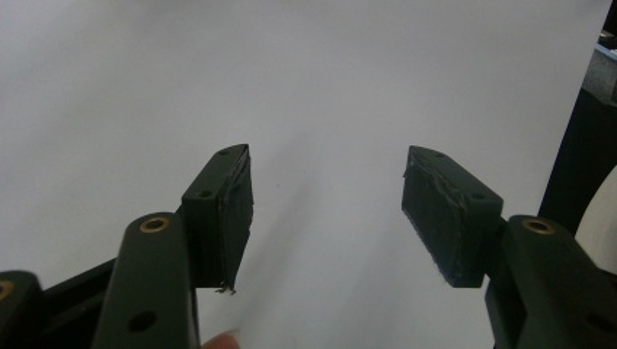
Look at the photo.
depth from camera for the point at column 117, row 125
Answer in cm.
=> 16.5cm, roughly.
I'd like the distance from the camera to the point at column 536, row 127. Answer in cm.
=> Roughly 21.8cm from the viewpoint.
i need the depth for the point at column 253, row 160
Answer in cm.
=> Somewhere near 17.2cm.
The point at column 24, row 76 closer than 30cm to the lens? Return a boolean.
=> true
Where along the depth axis is the point at column 26, row 18, counting from the camera, in cm?
=> Maybe 17.9cm.
How far back from the lens is the point at column 320, row 140, in cm?
=> Its depth is about 18.3cm.
